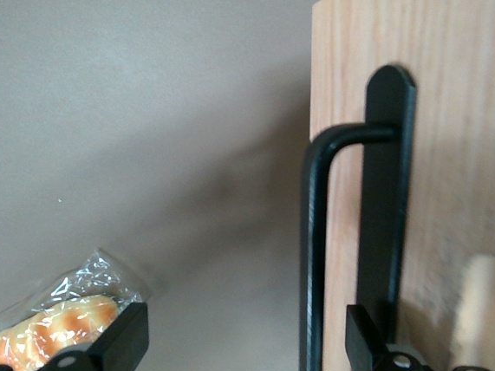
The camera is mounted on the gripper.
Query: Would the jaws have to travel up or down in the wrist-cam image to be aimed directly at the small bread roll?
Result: down
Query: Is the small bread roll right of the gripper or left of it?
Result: left
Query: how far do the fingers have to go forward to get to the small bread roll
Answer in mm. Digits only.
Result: 150
